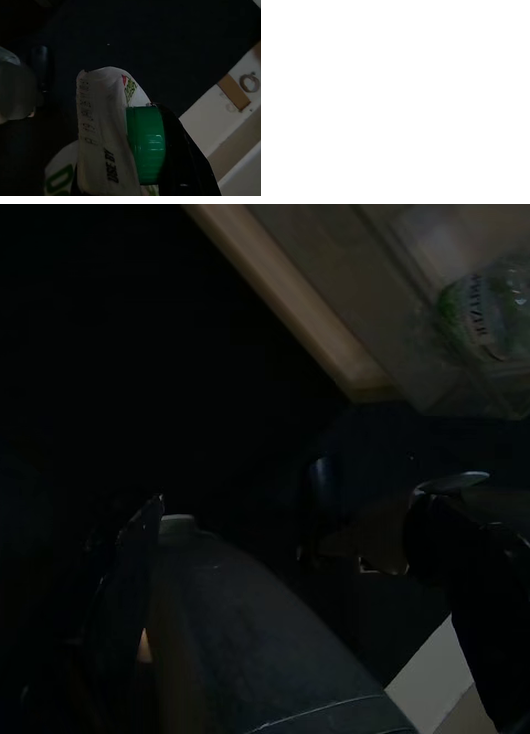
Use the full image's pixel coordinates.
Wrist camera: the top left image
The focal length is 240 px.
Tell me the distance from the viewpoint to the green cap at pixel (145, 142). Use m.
0.07 metres.
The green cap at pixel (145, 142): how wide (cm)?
I'd estimate 1 centimetre.
